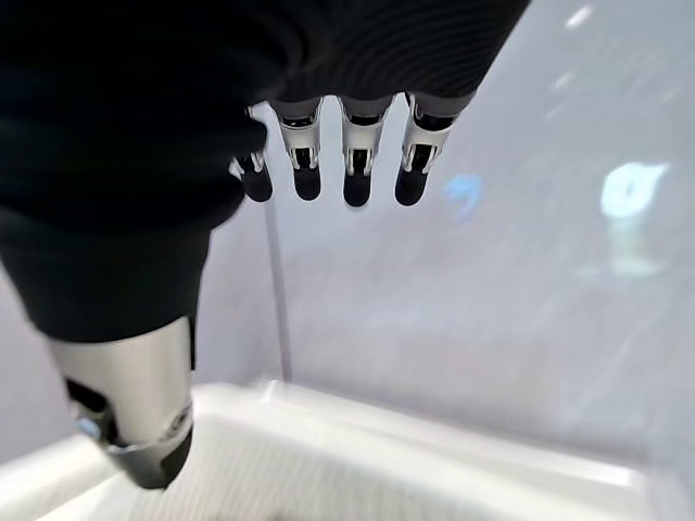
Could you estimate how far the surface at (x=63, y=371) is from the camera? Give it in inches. Approximately 3.1 in.
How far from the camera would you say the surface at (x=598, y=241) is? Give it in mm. About 441 mm from the camera.
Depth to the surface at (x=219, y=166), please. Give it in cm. I'd say 6.4 cm.
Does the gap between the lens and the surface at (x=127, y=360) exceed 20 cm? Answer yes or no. no
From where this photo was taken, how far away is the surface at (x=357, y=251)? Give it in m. Roughly 0.574 m.
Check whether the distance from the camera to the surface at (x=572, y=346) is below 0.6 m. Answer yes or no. yes
